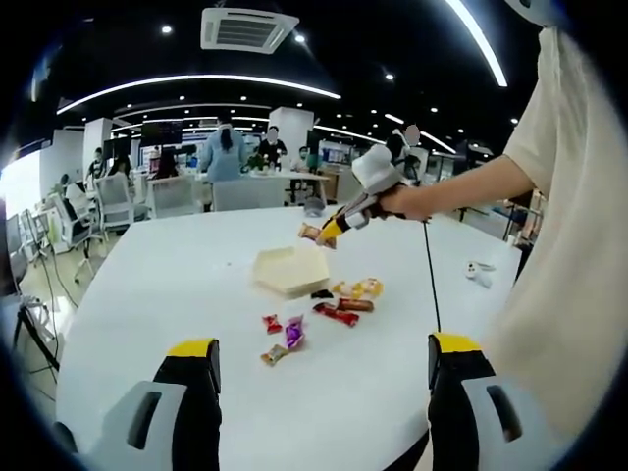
the spot at column 258, row 219 distance to camera = 96.8 centimetres.
the spot at column 288, row 119 distance to camera = 495.1 centimetres.
the spot at column 158, row 194 distance to camera = 138.0 centimetres.
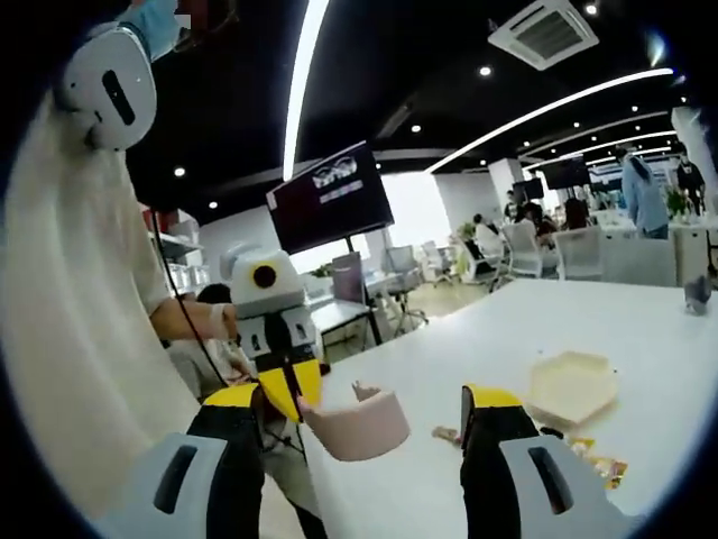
the spot at column 504, row 318 distance to camera = 73.1 centimetres.
the spot at column 516, row 451 distance to camera = 4.1 centimetres.
the spot at column 481, row 122 distance to camera = 343.9 centimetres.
